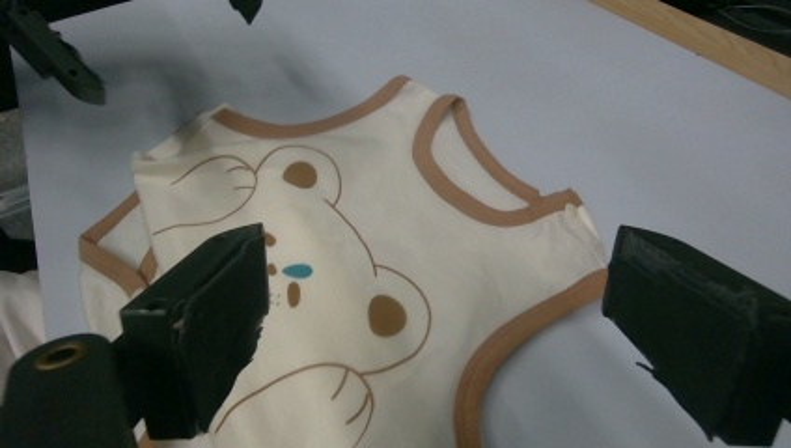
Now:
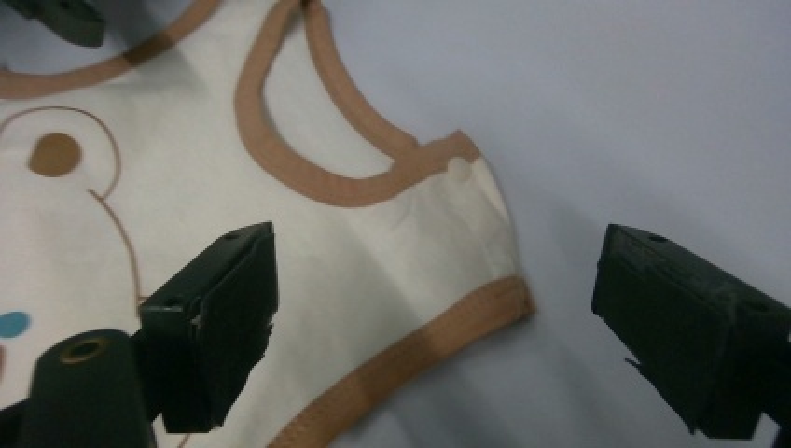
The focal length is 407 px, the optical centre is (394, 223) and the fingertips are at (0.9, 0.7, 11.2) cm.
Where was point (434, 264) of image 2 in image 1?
[561, 260]
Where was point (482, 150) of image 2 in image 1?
[583, 200]
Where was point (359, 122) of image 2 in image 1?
[499, 178]
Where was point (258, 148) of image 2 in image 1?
[437, 186]
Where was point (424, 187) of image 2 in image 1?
[552, 218]
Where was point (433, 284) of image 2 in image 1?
[562, 271]
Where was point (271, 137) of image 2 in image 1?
[445, 181]
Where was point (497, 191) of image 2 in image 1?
[592, 224]
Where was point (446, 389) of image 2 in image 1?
[573, 332]
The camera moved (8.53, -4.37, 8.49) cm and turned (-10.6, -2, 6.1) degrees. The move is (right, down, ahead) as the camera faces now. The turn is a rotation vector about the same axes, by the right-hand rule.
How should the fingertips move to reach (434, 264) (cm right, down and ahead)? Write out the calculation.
Same point in image 1: (561, 260)
Lens distortion: small
Corrected for the turn = (561, 260) rotated by (10.6, 2, -6.1) degrees = (578, 165)
Disparity in x = 578 - 434 = 144 px
Pixels from centre = 578 - 394 = 184 px
Depth = (focal length * move right - pixels from centre * move ahead) / disparity = (407 * 8.53 - 184 * 8.49) / 144 = (3471.71 - 1562.16) / 144 = 1909.55 / 144 = 13.3 cm
Right of the camera = (x - centre x) * depth / focal length = (434 - 394) * 13.3 / 407 = 1.3 cm
Down from the camera = (y - centre y) * depth / focal length = (264 - 223) * 13.3 / 407 = 1.3 cm
Offset = (right, down, depth) - fingertips = (1.3, 1.3, 13.3) - (0.9, 0.7, 11.2) = (0.4, 0.6, 2.1) cm
Between the fingers? no
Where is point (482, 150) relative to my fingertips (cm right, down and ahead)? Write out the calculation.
Same point in image 1: (583, 200)
Lens distortion: small
Corrected for the turn = (583, 200) rotated by (10.6, 2, -6.1) degrees = (599, 100)
Disparity in x = 599 - 482 = 117 px
Pixels from centre = 599 - 394 = 205 px
Depth = (focal length * move right - pixels from centre * move ahead) / disparity = (407 * 8.53 - 205 * 8.49) / 117 = (3471.71 - 1740.45) / 117 = 1731.26 / 117 = 14.8 cm
Right of the camera = (x - centre x) * depth / focal length = (482 - 394) * 14.8 / 407 = 3.2 cm
Down from the camera = (y - centre y) * depth / focal length = (150 - 223) * 14.8 / 407 = -2.7 cm
Offset = (right, down, depth) - fingertips = (3.2, -2.7, 14.8) - (0.9, 0.7, 11.2) = (2.3, -3.4, 3.6) cm
Between the fingers? no
